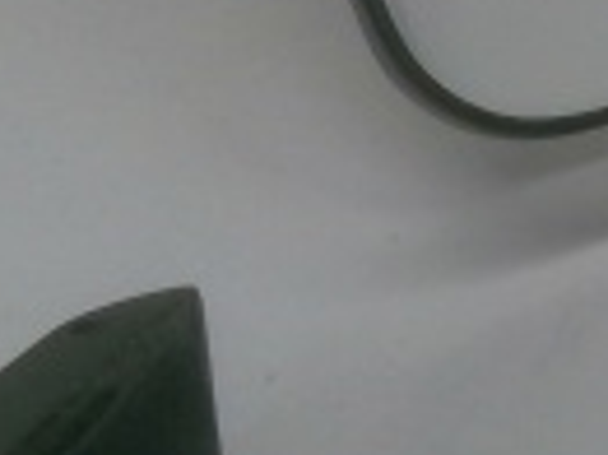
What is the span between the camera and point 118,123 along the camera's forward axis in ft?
0.812

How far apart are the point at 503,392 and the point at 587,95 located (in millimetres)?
57

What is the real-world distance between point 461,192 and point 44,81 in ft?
0.349

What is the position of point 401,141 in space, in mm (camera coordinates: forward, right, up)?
(230, 22, 19)

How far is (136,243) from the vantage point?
0.724 ft

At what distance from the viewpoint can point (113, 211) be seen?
22.8 centimetres

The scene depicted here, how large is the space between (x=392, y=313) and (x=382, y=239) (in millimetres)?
20

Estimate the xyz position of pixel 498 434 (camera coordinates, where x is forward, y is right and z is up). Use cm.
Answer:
(17.4, 3.4, -3.6)

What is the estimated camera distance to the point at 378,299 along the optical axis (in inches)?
7.85

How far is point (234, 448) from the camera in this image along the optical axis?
0.183 m

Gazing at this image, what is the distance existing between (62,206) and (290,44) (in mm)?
67

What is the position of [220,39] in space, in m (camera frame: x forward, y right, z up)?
(0.264, -0.019, 0.046)

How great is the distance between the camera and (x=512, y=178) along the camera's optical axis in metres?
0.216

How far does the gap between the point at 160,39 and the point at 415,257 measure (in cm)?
9.8

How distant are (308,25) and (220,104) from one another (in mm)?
34

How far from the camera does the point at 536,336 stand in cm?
18.6

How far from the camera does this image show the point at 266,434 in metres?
0.183

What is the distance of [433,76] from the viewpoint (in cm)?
14.9

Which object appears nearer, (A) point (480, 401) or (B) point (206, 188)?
(A) point (480, 401)
